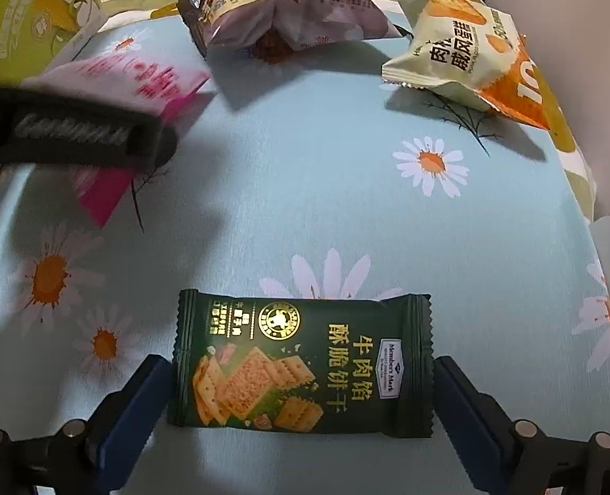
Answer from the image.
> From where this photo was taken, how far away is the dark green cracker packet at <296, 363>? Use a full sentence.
The scene depth at the dark green cracker packet at <296, 363> is 104 mm.
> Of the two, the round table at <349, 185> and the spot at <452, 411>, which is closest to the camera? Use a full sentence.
For the round table at <349, 185> versus the spot at <452, 411>, closer to the camera is the spot at <452, 411>.
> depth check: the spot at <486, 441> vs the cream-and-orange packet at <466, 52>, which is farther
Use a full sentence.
Of the two, the spot at <486, 441> and the cream-and-orange packet at <466, 52>, the farther is the cream-and-orange packet at <466, 52>.
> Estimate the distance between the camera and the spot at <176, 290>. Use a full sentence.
Measured from the camera, the spot at <176, 290> is 119 mm away.
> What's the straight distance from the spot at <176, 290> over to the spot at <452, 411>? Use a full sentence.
The spot at <176, 290> and the spot at <452, 411> are 108 mm apart.
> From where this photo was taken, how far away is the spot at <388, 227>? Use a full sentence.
The depth of the spot at <388, 227> is 131 mm.
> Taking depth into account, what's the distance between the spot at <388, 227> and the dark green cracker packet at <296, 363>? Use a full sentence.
distance from the spot at <388, 227> to the dark green cracker packet at <296, 363> is roughly 66 mm
